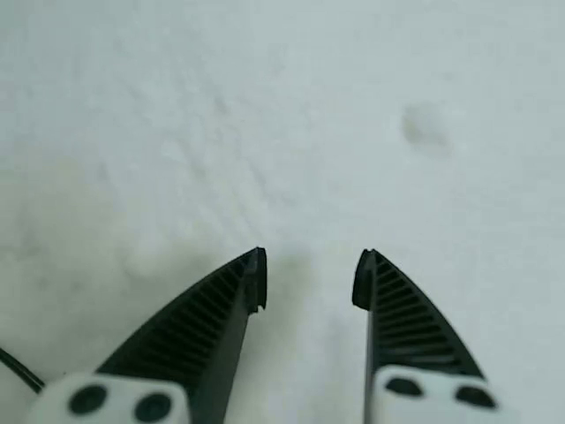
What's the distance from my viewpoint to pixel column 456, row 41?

16.5 cm

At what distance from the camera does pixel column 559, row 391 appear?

14.7 cm

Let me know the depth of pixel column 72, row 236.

16.3 cm

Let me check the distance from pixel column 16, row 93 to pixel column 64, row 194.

5.1 cm

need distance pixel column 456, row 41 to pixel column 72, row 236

17.6 cm

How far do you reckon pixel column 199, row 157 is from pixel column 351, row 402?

11.2 cm

